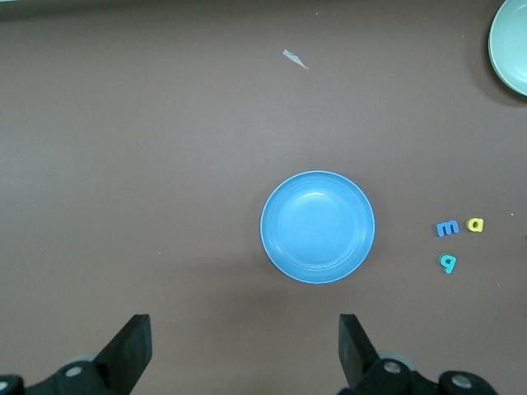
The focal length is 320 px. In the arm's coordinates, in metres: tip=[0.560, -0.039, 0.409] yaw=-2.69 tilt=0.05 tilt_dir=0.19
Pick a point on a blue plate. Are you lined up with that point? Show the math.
Blue plate: at (317, 225)
Spot straight below the gripper: (272, 219)
Gap right in the picture ≈ 0.081 m
Gap up in the picture ≈ -0.015 m
Picture right, in the arm's axes = (cos(yaw), sin(yaw)) = (cos(-2.69), sin(-2.69)) = (-0.900, -0.436)
Picture up, in the arm's axes = (-sin(yaw), cos(yaw)) = (0.436, -0.900)
Move = gap right × picture right + gap up × picture up = 0.081 × (-0.900, -0.436) + (-0.015) × (0.436, -0.900) = (-0.079, -0.022) m
Goal = tip + move = (0.560, -0.039) + (-0.079, -0.022) = (0.481, -0.061) m
Distance to move = √((-0.079)² + (-0.022)²) = 0.082 m
Lined up (within 0.02 m)? 0.082 ≥ 0.02, so no
